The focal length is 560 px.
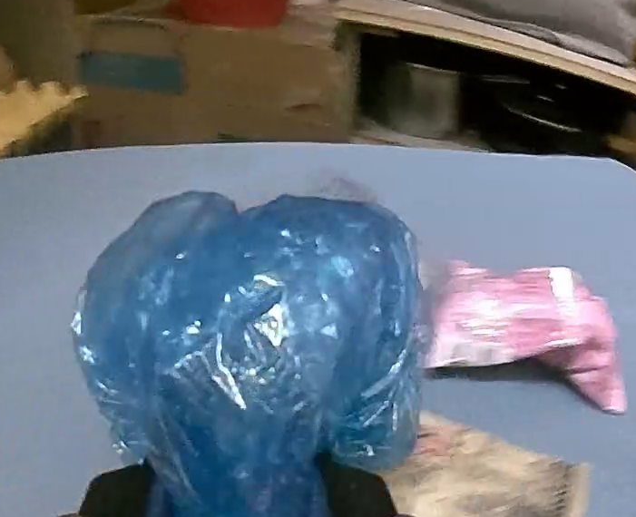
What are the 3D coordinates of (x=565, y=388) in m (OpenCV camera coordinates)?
(0.128, 0.064, 0.260)

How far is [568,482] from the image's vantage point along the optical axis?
0.20 m

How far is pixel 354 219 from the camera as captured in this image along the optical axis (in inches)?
5.04

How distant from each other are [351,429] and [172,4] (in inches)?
31.98

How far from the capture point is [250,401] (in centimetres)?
9.7

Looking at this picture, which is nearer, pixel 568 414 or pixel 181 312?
pixel 181 312

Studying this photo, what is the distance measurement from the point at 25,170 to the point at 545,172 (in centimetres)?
43.3

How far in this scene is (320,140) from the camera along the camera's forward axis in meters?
0.68

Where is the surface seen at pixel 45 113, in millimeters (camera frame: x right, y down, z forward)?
(-324, -180, 603)

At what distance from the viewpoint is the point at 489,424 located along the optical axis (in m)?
0.24

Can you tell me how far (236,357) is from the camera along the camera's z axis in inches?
3.85

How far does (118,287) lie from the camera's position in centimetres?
10.7

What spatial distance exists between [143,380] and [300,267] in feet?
0.12

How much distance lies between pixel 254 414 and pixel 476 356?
0.578 ft

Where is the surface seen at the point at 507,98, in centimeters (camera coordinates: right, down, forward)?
(31.2, -25.7, 84.4)

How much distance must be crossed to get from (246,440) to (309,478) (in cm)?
1.6

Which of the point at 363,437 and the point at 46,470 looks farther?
the point at 46,470

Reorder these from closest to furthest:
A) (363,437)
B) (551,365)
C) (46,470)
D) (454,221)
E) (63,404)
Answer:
1. (363,437)
2. (46,470)
3. (63,404)
4. (551,365)
5. (454,221)

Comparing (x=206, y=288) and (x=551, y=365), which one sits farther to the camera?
(x=551, y=365)

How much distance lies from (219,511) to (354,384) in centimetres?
3.9

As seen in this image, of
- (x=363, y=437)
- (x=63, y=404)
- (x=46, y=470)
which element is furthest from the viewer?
(x=63, y=404)

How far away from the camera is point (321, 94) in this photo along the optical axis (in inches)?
25.81

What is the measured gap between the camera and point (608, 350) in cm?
24.4
